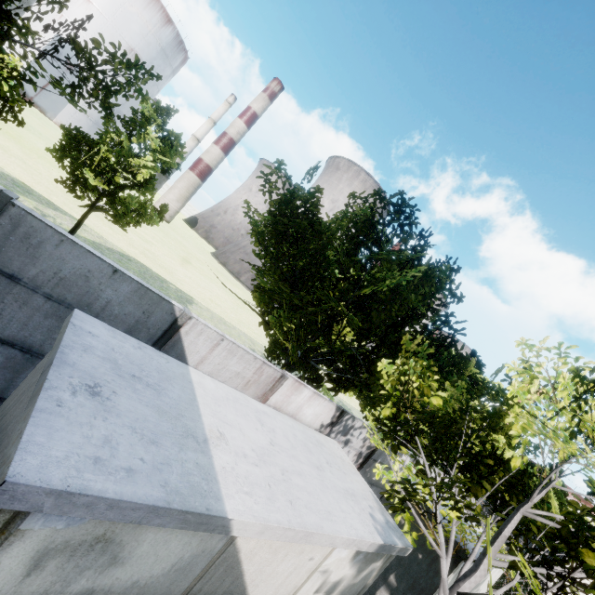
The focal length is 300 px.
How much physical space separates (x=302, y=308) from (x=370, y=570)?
6429 mm

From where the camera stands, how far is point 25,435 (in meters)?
1.81

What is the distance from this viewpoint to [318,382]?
8852 mm

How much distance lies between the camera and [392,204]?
761 cm

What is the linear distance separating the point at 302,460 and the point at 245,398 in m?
1.28

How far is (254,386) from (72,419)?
4.93m

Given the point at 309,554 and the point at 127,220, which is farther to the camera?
the point at 127,220

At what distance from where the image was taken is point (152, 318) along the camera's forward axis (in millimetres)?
5270

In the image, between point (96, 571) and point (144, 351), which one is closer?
point (96, 571)

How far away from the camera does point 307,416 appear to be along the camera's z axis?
831cm

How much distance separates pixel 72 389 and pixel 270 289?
7.53m

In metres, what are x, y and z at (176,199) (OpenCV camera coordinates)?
(-25.32, -20.47, 62.09)

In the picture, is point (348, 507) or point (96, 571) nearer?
point (96, 571)

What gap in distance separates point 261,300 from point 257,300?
0.64 ft

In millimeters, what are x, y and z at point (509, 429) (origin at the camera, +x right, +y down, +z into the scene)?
(9104, 5638, 12750)

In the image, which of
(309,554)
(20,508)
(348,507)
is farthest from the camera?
(348,507)

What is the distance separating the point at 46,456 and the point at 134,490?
59cm

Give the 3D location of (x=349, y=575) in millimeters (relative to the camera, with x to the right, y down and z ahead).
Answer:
(735, 3954, 4238)

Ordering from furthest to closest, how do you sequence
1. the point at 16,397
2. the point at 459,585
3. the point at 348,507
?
the point at 459,585 → the point at 348,507 → the point at 16,397

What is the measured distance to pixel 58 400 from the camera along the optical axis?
2.19 metres

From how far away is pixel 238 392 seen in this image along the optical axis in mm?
4801

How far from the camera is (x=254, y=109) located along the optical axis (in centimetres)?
6291

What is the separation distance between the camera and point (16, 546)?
180 cm
